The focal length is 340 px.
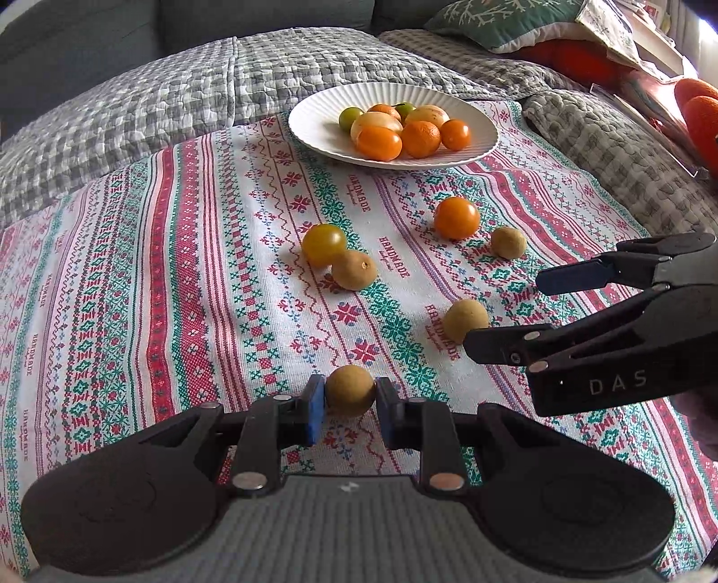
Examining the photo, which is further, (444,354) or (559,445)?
(444,354)

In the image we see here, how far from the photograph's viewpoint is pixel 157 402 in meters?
0.17

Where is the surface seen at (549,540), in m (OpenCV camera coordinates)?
(0.034, 0.039, 0.038)

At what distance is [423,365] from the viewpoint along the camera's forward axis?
0.624 feet

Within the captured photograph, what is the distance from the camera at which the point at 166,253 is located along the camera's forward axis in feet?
0.76

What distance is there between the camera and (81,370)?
0.18m

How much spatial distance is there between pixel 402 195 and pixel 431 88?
0.787ft

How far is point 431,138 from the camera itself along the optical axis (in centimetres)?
26.7

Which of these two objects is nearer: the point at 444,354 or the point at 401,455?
the point at 401,455

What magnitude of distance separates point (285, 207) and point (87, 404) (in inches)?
8.51

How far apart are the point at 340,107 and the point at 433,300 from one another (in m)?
0.27

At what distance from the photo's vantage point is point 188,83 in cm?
33.2

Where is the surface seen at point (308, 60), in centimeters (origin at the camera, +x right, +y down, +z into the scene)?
(-5.6, -34.6, 37.4)

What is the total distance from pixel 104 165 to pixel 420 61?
1.557 ft

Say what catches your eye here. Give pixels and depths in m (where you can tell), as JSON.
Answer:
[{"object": "white plate", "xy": [314, 135]}, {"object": "small round brown fruit", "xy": [350, 397], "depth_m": 0.142}]

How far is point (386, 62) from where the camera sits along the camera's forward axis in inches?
15.00

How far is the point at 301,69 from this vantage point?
360 mm

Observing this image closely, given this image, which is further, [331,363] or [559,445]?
[331,363]
